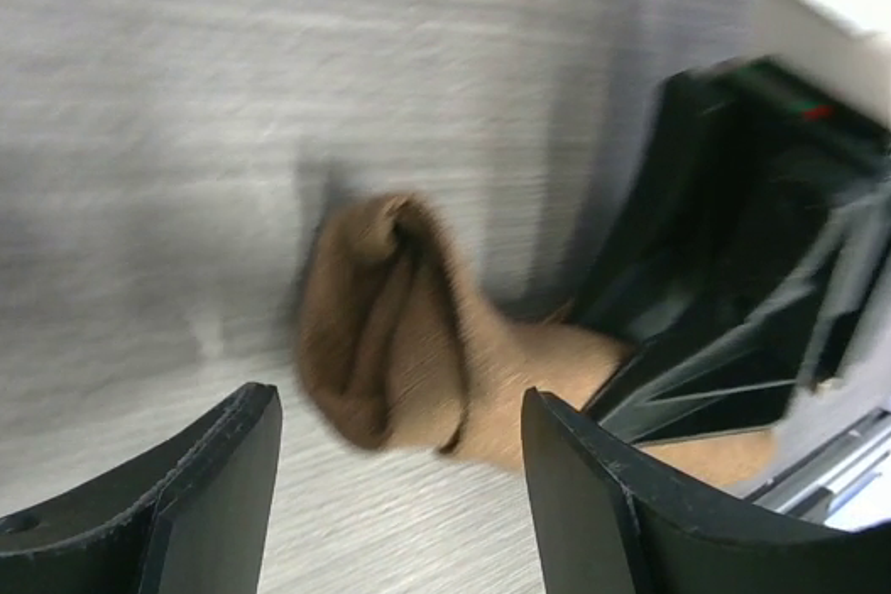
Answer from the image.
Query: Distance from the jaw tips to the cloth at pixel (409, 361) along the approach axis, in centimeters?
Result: 2.0 cm
